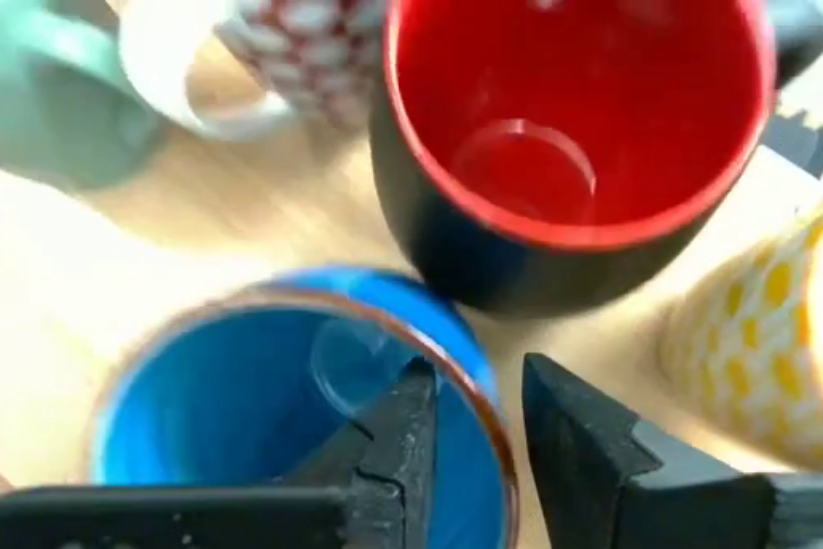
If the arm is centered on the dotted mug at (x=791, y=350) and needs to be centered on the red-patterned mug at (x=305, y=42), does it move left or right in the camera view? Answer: Left
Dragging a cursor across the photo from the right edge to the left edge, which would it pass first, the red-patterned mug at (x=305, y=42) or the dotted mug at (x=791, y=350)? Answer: The dotted mug
